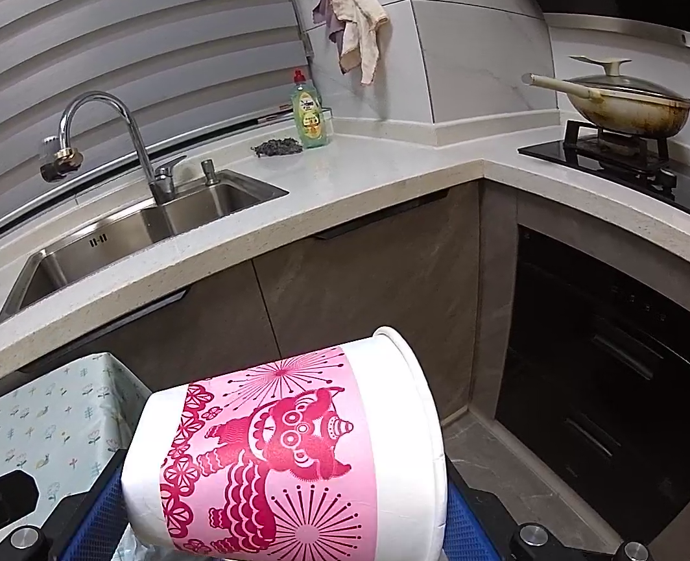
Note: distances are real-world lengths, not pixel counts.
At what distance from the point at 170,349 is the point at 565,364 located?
78.5cm

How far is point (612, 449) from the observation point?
2.238ft

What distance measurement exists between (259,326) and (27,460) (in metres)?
0.416

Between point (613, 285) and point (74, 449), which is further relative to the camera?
point (613, 285)

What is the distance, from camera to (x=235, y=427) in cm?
9.5

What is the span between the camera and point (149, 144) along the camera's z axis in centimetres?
98.2

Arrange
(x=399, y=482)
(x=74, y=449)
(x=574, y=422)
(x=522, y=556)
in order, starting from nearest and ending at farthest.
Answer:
(x=522, y=556)
(x=399, y=482)
(x=74, y=449)
(x=574, y=422)

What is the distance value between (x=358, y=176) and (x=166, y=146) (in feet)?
1.985

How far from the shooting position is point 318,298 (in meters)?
0.696

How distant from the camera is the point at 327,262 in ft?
2.225

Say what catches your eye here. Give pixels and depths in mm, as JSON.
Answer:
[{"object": "paper cup", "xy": [284, 458], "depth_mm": 88}]

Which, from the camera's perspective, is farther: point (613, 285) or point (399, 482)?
point (613, 285)

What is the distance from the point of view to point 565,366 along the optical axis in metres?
0.775

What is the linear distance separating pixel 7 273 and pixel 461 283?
108.9 centimetres

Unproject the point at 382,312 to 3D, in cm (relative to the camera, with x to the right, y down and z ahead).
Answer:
(7.5, 6.1, 79.0)

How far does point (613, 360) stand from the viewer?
2.126 feet

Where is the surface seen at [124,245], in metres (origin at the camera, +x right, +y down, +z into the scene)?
(-0.546, -0.106, 0.906)

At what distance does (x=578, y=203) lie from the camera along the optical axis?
0.598 metres
